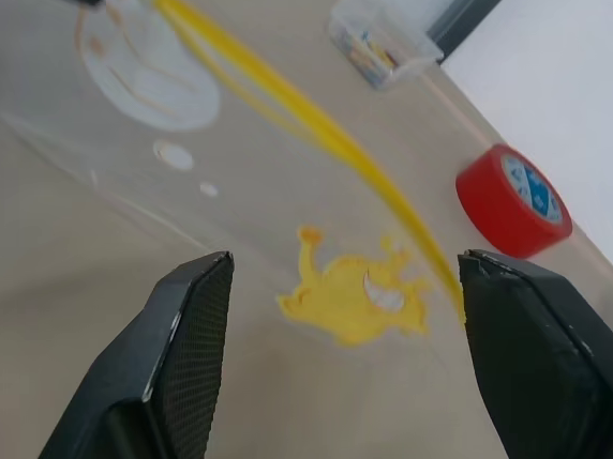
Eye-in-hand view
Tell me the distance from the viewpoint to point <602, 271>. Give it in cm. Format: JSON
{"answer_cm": 51.5}
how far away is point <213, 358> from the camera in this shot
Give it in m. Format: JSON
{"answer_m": 0.082}
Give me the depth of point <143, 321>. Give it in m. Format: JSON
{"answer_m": 0.067}
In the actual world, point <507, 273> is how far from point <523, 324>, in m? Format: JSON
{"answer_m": 0.012}
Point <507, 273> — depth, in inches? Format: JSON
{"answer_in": 3.1}
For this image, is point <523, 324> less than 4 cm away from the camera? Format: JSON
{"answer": false}
